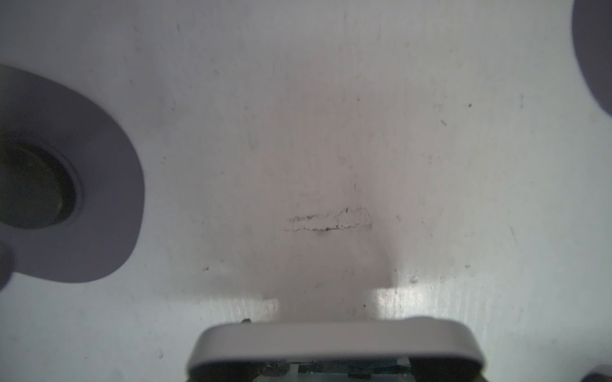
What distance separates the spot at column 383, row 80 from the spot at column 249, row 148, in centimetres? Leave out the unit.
6.5

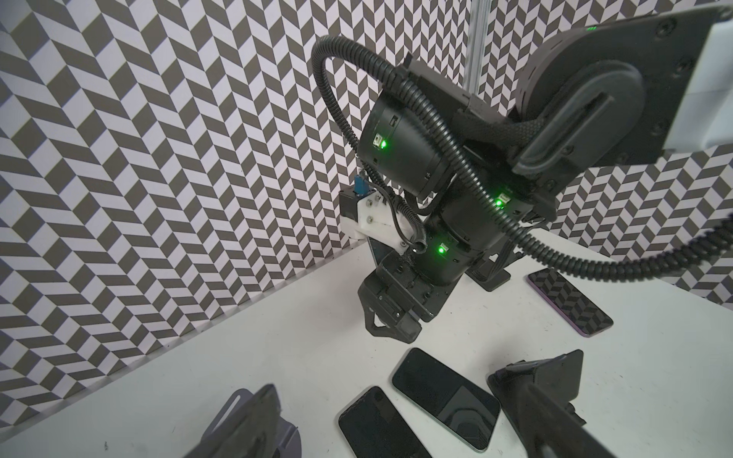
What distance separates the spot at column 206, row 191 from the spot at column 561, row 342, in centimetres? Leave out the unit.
62.7

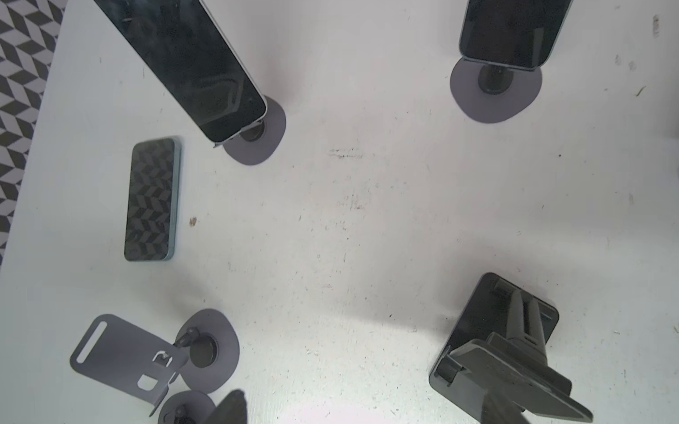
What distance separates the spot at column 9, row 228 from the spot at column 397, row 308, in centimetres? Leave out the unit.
59.7

